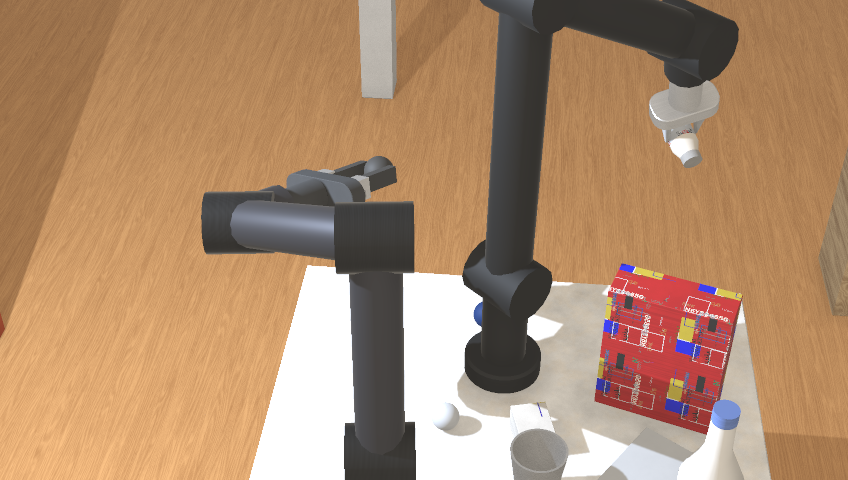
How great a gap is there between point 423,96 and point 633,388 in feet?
6.919

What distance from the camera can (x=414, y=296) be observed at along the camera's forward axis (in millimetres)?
1947

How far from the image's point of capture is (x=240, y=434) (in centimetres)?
262.6

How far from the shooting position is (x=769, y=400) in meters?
2.709

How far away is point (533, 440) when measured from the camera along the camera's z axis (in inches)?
63.62

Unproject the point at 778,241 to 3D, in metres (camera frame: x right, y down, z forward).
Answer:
(0.921, 0.004, 3.154)

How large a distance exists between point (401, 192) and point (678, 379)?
1723 millimetres

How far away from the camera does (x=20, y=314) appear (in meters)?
2.927

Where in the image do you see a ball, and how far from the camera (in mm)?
(445, 416), 1697 mm

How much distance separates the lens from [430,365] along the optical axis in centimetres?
182.5

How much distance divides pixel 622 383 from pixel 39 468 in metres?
1.396

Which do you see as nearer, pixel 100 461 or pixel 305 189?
pixel 305 189

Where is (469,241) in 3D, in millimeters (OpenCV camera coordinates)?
(118, 4, 3151)

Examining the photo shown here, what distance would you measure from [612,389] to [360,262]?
577 millimetres

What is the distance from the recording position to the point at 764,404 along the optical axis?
106.27 inches

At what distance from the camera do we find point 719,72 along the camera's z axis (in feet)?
5.392

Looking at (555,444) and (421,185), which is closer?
(555,444)

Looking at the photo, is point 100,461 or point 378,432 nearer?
point 378,432
